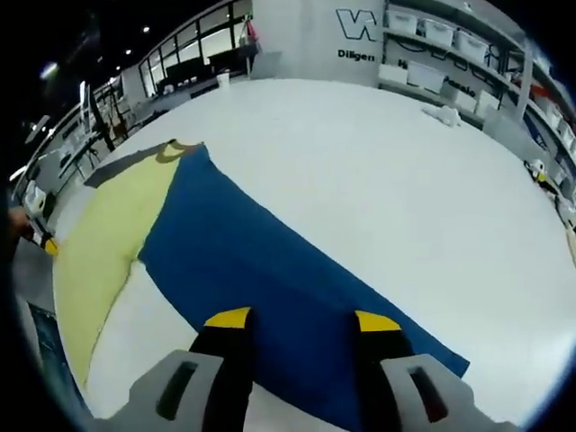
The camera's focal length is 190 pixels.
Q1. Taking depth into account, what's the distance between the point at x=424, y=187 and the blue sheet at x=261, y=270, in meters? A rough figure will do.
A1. 0.21 meters

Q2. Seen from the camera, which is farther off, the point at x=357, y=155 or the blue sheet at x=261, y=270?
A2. the point at x=357, y=155

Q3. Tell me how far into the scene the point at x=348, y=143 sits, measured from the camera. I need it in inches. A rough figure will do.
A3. 10 inches

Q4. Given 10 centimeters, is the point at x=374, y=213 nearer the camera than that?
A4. no

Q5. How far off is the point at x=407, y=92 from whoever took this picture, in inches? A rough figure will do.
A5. 58 inches

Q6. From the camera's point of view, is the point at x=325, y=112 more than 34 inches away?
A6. no

